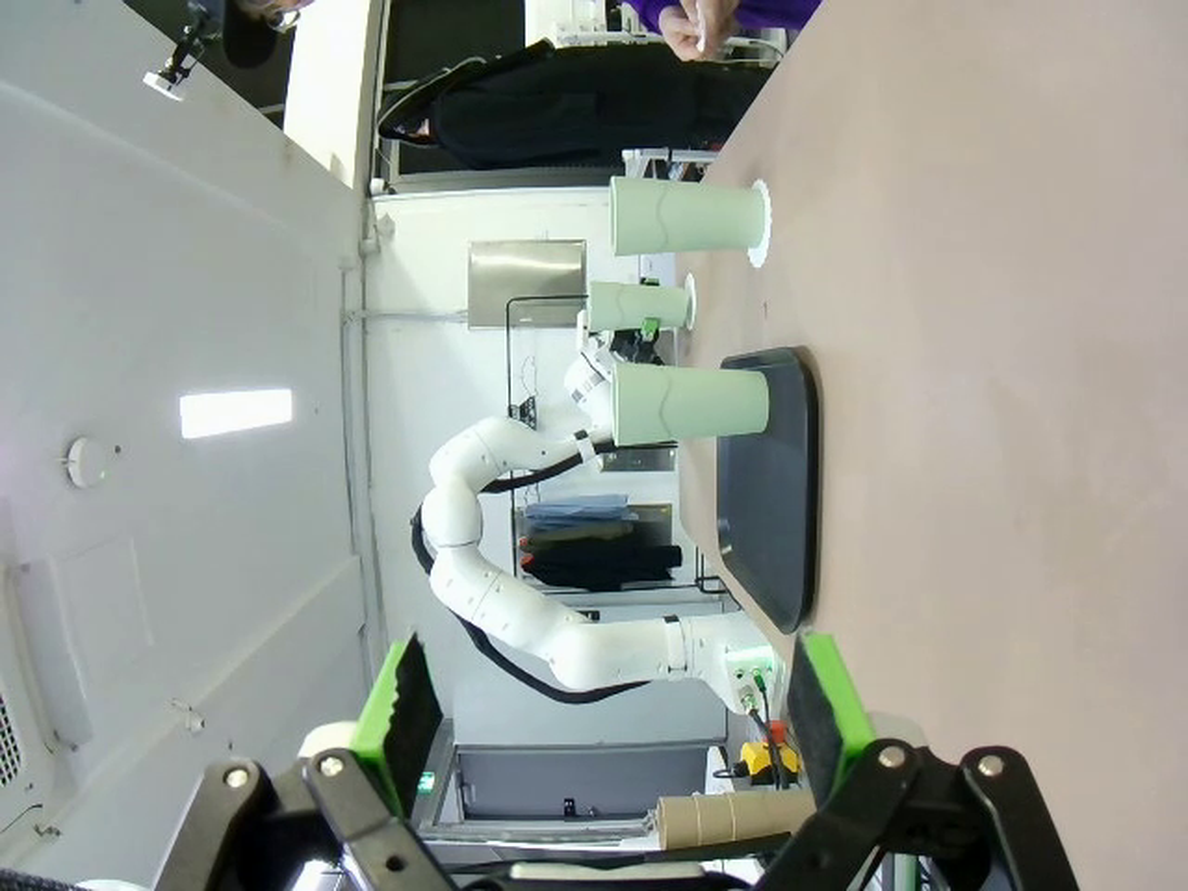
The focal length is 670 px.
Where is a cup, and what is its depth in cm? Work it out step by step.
Position in the image: (665, 403)
Endpoints: (690, 368), (690, 437)
Size in the image = 437 − 368 = 69 px
Actual size ≈ 6.9 cm
Depth = focal length × actual size / size in the image = 670 × 6.9 / 69 = 67.0 cm
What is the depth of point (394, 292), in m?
4.26
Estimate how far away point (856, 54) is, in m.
0.40
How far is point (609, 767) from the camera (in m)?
4.88
